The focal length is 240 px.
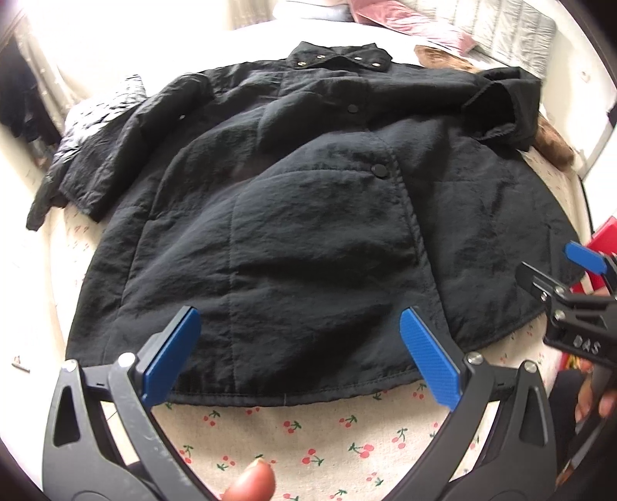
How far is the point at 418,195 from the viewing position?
0.705ft

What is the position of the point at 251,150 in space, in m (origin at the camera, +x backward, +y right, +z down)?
(-0.238, -0.051, -0.099)

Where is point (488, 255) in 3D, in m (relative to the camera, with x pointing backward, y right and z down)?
(-0.168, 0.174, 0.011)

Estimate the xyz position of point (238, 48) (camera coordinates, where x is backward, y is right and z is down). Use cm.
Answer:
(-59.5, -21.0, -67.5)

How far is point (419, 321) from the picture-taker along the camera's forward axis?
0.09 m

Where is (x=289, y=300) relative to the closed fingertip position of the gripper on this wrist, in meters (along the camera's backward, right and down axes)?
(-0.016, -0.006, 0.001)

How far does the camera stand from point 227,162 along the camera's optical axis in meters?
0.23

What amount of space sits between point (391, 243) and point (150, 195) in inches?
9.37

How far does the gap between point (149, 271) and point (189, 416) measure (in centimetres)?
11.9

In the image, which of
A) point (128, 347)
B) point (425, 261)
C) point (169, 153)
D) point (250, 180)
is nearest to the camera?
point (128, 347)

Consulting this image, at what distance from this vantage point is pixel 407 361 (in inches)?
5.02

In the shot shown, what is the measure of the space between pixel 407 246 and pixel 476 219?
9.6 cm

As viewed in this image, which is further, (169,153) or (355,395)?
(169,153)

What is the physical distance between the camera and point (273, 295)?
0.15 metres

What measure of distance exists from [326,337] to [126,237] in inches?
7.71

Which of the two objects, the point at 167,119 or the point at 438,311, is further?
the point at 167,119

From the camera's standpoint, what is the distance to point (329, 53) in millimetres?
368

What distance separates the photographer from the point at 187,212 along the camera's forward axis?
0.21m

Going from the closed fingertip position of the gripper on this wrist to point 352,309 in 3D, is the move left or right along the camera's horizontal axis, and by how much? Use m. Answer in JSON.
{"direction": "right", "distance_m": 0.034}

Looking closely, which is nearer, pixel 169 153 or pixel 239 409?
pixel 239 409

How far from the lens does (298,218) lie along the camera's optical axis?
18.3 centimetres

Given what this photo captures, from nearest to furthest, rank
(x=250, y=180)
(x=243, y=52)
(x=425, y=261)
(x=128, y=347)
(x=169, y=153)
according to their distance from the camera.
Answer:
1. (x=128, y=347)
2. (x=425, y=261)
3. (x=250, y=180)
4. (x=169, y=153)
5. (x=243, y=52)

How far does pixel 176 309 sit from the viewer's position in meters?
0.14

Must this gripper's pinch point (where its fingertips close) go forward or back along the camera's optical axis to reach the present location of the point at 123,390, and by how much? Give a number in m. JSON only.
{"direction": "back", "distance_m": 0.084}

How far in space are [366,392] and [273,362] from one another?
0.06 meters

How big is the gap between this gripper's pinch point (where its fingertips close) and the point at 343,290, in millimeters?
36

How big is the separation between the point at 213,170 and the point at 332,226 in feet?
0.44
